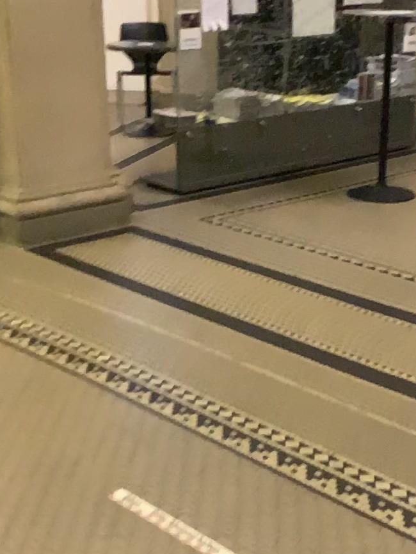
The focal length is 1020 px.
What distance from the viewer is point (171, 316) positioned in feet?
14.2

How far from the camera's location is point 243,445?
10.6 feet

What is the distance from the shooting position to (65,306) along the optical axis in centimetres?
442

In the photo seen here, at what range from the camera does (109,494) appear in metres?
2.94

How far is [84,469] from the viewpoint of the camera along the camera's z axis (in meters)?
3.08

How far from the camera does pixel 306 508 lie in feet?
9.34

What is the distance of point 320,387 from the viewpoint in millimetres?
3628

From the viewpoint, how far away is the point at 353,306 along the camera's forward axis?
14.4 feet
